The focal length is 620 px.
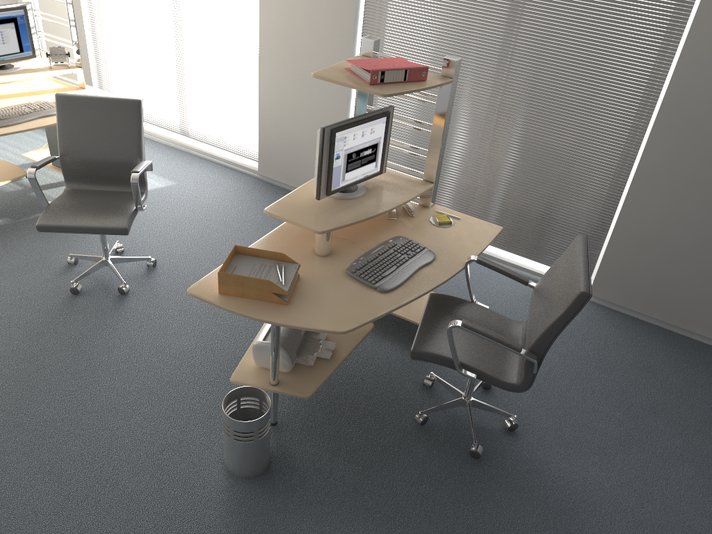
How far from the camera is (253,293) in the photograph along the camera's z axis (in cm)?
265

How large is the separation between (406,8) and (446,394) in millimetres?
2470

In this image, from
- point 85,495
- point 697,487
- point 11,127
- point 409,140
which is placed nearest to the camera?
point 85,495

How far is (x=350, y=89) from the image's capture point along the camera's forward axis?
444 centimetres

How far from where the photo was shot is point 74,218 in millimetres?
3416

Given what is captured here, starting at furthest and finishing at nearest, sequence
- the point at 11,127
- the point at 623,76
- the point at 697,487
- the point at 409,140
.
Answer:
the point at 409,140 → the point at 11,127 → the point at 623,76 → the point at 697,487

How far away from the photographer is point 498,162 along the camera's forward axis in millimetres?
4172

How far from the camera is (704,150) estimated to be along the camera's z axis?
3.45 meters

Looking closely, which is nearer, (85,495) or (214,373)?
(85,495)

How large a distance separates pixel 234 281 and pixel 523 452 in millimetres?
1645

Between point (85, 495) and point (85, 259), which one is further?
point (85, 259)

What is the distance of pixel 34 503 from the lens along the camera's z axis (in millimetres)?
2578

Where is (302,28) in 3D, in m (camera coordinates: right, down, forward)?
(-0.38, -1.70, 4.38)

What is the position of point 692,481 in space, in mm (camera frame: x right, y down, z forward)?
(1637, 1042, 2996)

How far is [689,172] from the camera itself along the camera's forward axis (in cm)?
354

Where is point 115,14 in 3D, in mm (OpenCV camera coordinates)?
(-2070, -2178, 5314)

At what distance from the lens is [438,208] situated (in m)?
3.52

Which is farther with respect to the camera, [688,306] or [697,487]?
[688,306]

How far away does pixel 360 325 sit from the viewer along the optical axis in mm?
2595

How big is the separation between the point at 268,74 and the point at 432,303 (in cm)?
254

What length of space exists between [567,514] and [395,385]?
105cm

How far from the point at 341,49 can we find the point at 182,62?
162 cm

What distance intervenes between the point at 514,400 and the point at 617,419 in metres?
0.55
